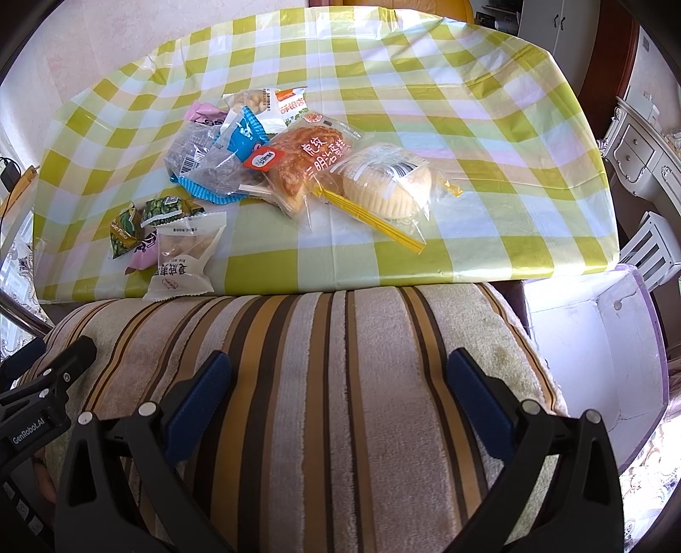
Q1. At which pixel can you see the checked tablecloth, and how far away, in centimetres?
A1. (490, 141), 27.3 cm

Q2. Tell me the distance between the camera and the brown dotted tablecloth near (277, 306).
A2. I can't answer that: there isn't a brown dotted tablecloth in the photo.

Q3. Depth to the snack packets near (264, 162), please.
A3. 17.8 cm

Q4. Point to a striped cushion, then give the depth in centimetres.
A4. (341, 383), 9.9 cm

